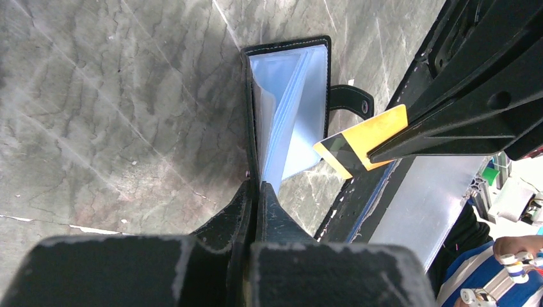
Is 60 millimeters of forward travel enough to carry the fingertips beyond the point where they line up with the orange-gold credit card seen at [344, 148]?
Yes.

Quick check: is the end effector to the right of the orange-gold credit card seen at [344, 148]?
No.

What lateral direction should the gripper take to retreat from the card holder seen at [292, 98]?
left

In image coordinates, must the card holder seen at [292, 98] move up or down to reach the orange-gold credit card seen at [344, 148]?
down

